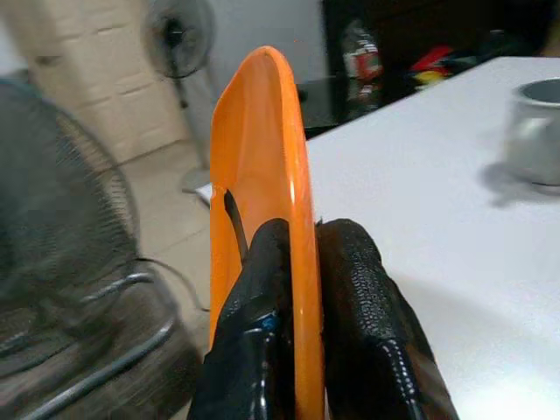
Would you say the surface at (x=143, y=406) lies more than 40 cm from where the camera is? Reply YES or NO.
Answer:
YES
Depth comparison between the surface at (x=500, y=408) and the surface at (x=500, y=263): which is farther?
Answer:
surface at (x=500, y=263)
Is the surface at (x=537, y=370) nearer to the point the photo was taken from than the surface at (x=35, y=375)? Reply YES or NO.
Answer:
YES
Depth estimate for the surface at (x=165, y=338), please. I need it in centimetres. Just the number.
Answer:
60.8
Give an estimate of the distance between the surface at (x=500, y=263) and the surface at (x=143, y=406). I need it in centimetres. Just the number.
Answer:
56.8
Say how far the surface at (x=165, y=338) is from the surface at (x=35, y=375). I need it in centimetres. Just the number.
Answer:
20.2
